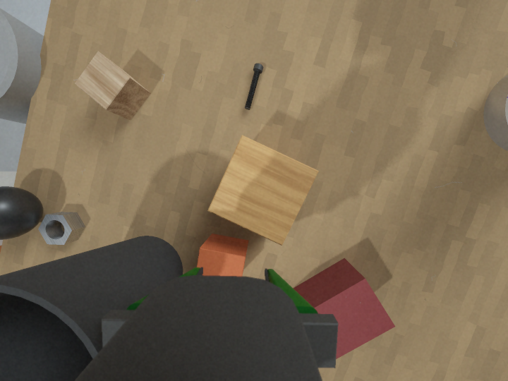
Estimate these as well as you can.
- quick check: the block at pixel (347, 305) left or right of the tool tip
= right
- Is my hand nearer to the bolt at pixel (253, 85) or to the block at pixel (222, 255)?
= block
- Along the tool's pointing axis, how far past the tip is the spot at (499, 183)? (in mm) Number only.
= 39
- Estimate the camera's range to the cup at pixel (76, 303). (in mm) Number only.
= 82
